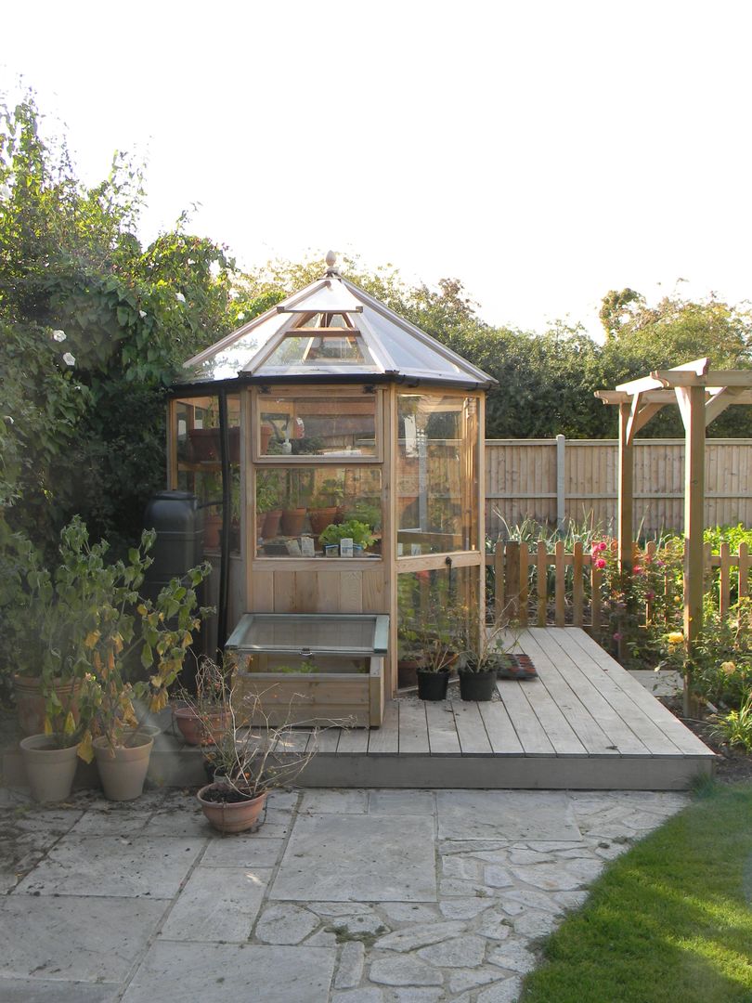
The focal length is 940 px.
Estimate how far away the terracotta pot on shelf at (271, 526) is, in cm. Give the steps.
Endpoints: (274, 509), (269, 539)
Physical size ≈ 18.7 cm
Size in the image = √((274 − 269)² + (539 − 509)²) = 30 px
Distance from the camera = focal length × physical size ÷ size in the image = 940 × 18.7 ÷ 30 = 585.9 cm
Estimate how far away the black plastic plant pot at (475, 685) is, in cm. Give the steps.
Endpoints: (459, 685), (495, 685)
Physical size ≈ 22.7 cm
Size in the image = 495 − 459 = 36 px
Distance from the camera = focal length × physical size ÷ size in the image = 940 × 22.7 ÷ 36 = 592.7 cm
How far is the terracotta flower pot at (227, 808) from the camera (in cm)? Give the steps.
Endpoints: (197, 797), (266, 797)
Physical size ≈ 31.1 cm
Size in the image = 266 − 197 = 69 px
Distance from the camera = focal length × physical size ÷ size in the image = 940 × 31.1 ÷ 69 = 423.7 cm
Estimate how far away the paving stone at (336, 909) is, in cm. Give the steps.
Endpoints: (309, 909), (374, 909)
Physical size ≈ 24.4 cm
Size in the image = 374 − 309 = 65 px
Distance from the camera = focal length × physical size ÷ size in the image = 940 × 24.4 ÷ 65 = 352.9 cm
